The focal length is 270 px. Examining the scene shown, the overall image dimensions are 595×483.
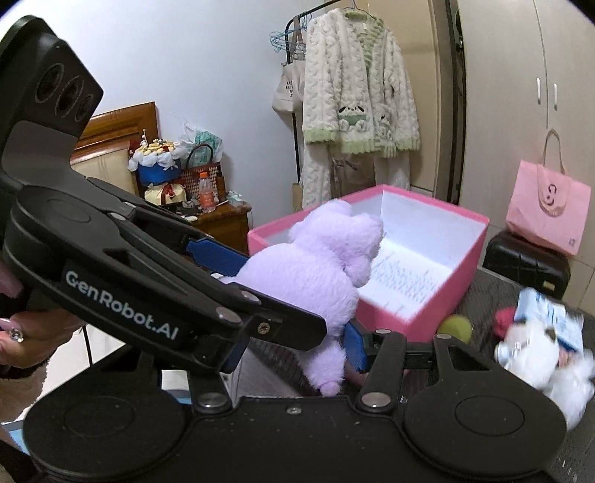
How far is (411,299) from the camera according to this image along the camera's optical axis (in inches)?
13.31

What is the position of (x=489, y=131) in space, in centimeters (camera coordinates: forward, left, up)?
(78.4, -75.4, 48.9)

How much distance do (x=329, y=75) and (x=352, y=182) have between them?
29.74 inches

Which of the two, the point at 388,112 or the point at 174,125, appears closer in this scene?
the point at 388,112

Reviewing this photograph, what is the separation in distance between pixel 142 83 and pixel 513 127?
1.633 m

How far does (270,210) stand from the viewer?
66.90 inches

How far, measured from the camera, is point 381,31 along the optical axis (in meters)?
0.851

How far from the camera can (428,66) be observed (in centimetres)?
92.9

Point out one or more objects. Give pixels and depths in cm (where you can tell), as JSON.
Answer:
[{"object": "black case", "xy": [528, 263], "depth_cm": 66.4}, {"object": "plush", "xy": [316, 271]}, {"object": "yellow-green ball", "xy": [455, 327], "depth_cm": 25.7}]

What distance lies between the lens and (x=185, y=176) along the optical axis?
1207mm

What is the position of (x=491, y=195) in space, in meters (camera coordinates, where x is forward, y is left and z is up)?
(0.881, -0.786, 0.251)

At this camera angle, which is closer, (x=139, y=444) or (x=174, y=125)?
(x=139, y=444)

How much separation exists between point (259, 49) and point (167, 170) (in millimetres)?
860

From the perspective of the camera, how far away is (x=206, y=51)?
3.576 feet

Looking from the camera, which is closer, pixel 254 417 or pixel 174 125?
pixel 254 417

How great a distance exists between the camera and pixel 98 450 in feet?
0.108

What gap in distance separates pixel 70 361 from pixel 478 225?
588 millimetres

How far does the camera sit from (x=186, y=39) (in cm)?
100.4
